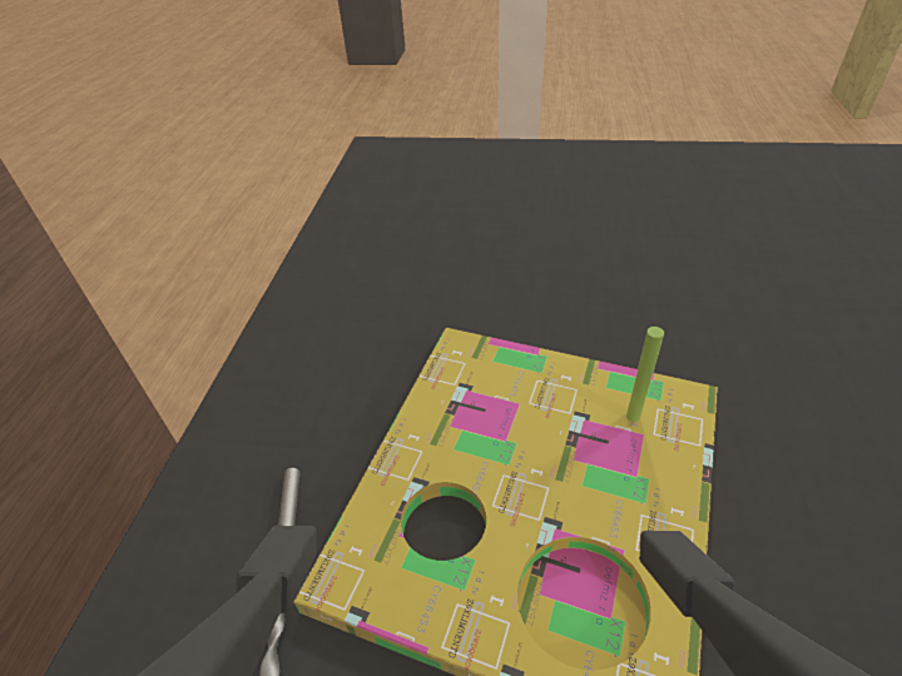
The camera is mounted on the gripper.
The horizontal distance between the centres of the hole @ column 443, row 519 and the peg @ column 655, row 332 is 9.0 cm.
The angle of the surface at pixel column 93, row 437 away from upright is 0 degrees.
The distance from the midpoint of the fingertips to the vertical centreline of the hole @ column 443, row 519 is 5.2 cm.
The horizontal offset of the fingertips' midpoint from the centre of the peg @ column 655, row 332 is 11.6 cm.
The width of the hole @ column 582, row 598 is 4.3 cm.
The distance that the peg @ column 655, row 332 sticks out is 4.8 cm.
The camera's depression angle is 43 degrees.
